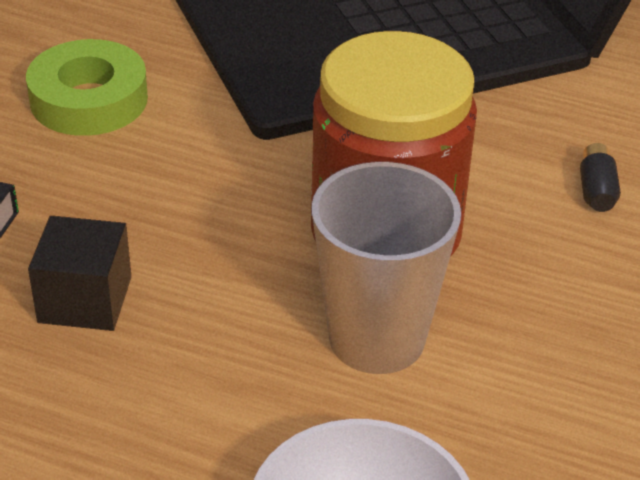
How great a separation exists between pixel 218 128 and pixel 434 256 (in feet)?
0.75

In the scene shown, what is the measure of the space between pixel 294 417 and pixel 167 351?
7.2 cm

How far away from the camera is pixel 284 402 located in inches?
24.73

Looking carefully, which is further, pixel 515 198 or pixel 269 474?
pixel 515 198

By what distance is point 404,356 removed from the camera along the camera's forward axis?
636mm

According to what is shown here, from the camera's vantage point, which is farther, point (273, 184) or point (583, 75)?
point (583, 75)

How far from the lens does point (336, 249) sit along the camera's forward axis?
587 millimetres

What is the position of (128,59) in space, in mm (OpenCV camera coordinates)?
(-110, -104, 793)

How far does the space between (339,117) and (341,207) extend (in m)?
0.04

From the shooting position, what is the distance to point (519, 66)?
80.8cm

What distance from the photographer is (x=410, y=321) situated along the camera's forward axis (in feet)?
2.02

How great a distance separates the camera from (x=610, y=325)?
0.67m

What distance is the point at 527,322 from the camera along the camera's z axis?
2.196 ft

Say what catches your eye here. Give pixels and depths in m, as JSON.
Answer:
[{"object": "plug", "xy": [599, 178], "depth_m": 0.722}]

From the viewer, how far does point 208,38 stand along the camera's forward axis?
0.82 metres

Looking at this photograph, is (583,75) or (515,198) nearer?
(515,198)

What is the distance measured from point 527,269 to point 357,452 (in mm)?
161

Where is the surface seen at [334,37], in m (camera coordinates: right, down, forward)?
(0.009, -0.122, 0.826)
